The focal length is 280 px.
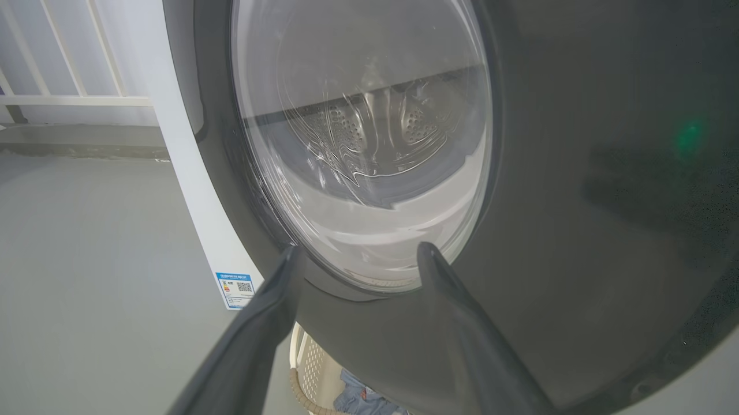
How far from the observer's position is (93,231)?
0.80 m

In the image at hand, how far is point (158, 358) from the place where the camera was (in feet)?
1.69

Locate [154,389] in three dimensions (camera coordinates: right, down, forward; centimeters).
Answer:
(-36.5, 31.7, 47.0)

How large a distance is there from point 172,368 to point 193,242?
1.198 ft

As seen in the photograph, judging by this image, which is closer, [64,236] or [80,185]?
[64,236]

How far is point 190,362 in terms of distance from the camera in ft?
1.68

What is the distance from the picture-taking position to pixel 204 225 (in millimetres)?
472

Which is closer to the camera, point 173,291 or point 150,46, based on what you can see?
point 150,46

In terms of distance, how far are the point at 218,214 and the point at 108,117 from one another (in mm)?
905

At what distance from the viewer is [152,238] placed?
79.1cm

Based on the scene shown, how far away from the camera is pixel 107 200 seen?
0.94 meters

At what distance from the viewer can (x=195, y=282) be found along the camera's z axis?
67.1 cm

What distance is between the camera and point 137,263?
2.325 feet

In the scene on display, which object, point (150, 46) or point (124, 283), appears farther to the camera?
point (124, 283)

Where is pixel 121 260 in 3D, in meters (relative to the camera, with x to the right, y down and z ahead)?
(-0.633, 0.147, 0.712)

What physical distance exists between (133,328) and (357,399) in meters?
0.48

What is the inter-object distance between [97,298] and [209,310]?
263 mm

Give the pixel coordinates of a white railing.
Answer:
[70,98]
